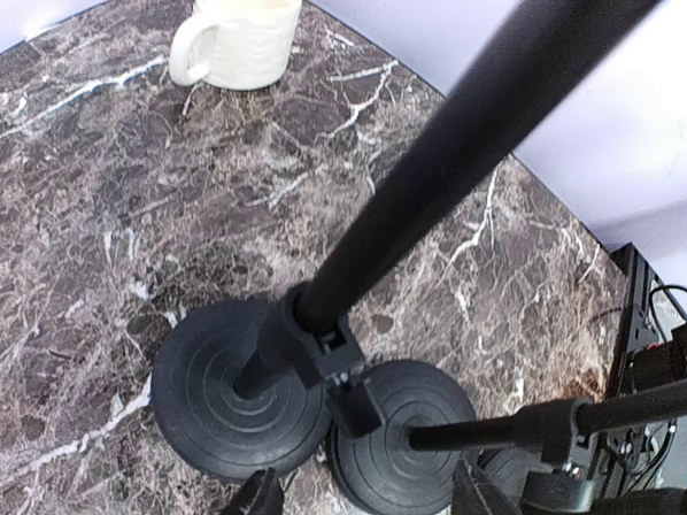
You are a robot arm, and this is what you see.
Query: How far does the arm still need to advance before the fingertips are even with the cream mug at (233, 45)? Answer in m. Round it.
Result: approx. 0.27 metres
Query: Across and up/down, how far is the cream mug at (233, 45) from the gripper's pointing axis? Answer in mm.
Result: left 107 millimetres, then up 150 millimetres
